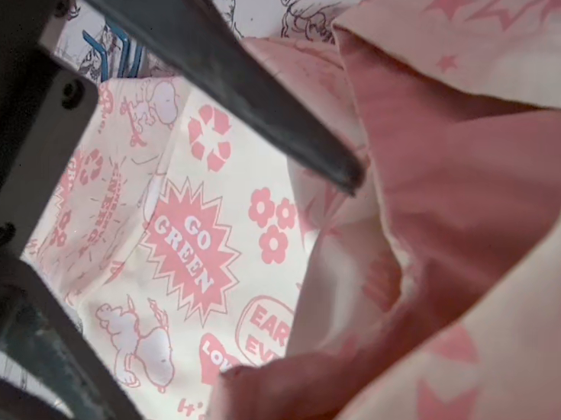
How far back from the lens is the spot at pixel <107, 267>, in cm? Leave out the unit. 29.9
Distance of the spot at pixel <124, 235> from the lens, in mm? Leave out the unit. 301
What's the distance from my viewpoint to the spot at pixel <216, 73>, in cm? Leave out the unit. 7.7
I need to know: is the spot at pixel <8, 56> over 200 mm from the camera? No.
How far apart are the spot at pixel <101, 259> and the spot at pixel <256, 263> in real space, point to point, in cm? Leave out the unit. 12.4
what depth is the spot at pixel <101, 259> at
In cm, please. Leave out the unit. 31.5
